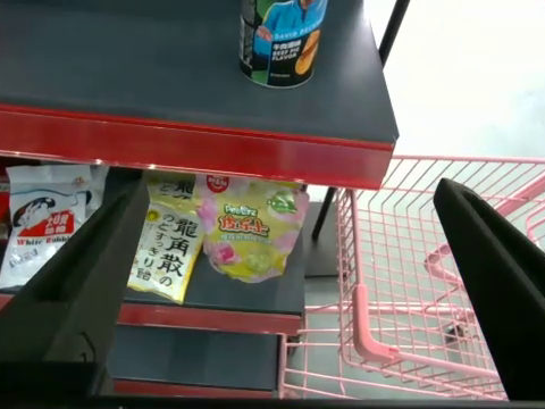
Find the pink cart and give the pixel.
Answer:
[462,298]

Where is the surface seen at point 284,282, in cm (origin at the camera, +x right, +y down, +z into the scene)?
(2.0, 13.9, 66.2)

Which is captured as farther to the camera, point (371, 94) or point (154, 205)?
point (154, 205)

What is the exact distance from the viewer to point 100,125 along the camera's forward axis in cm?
27.4

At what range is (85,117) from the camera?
0.889ft

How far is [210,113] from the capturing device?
0.280 meters

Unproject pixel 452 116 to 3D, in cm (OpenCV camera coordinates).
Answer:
(94.1, -46.2, 197.2)

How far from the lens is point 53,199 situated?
2.111 feet

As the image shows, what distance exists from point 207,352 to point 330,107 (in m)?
0.821

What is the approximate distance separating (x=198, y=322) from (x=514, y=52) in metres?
2.688

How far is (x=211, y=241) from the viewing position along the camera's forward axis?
1.970 ft

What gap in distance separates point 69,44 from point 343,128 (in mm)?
248

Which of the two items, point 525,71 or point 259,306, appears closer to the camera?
point 259,306

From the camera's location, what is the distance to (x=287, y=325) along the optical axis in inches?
25.69

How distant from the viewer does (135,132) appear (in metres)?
0.277

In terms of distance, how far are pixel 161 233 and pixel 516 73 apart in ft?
8.052

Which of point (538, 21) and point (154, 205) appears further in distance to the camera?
point (538, 21)

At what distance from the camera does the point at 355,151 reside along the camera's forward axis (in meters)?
0.291
